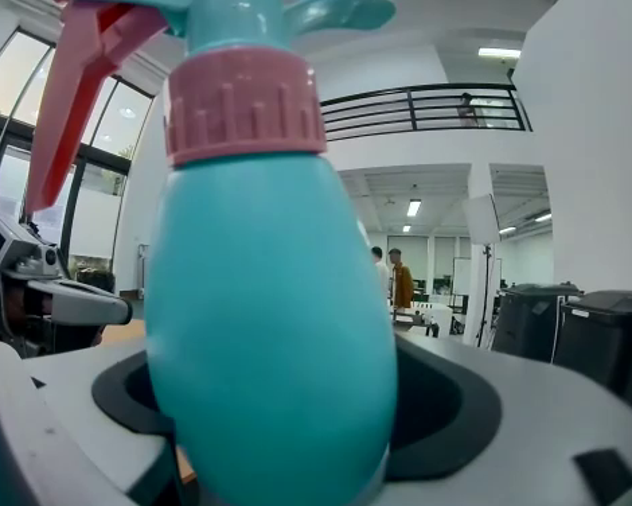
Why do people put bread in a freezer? Freezing bread keeps it from going mouldy or stale for much longer.
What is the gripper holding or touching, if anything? Possibly the spray bottle; contact isn't clear
How long would a straight line from the bottle at pixel (266, 292) to the point at (292, 63) be? 17.0 cm
The bottle at pixel (266, 292) closer than 8 cm to the lens? No
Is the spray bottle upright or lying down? Upright
How far does the camera sit from the point at (461, 237)? 609.8 cm
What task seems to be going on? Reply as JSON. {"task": "handling a spray bottle"}
How far does the camera sit from the point at (460, 253)? 607.0 cm
